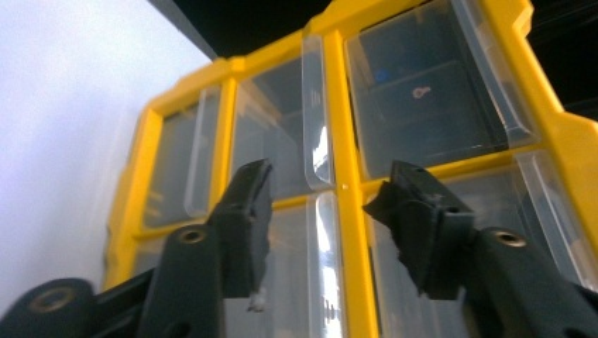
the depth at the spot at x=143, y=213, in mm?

256 mm

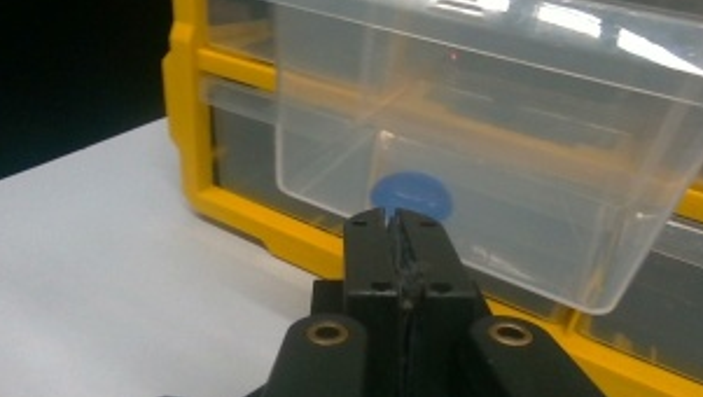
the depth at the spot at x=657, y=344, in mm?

243 mm

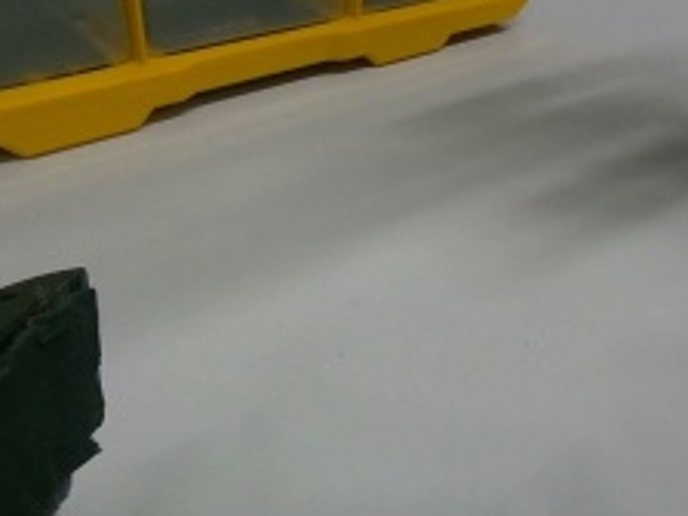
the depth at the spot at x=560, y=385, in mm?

195 mm

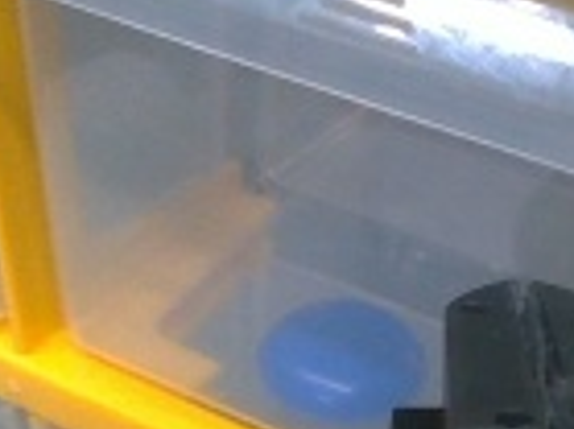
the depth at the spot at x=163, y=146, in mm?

126 mm

